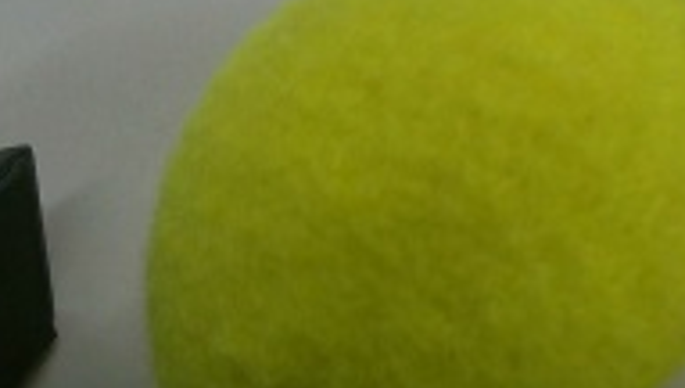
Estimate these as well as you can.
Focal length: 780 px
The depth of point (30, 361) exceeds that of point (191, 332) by 1.5 in.
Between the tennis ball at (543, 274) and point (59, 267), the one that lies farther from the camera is point (59, 267).
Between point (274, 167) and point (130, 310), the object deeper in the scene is point (130, 310).
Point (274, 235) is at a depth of 2.0 in.
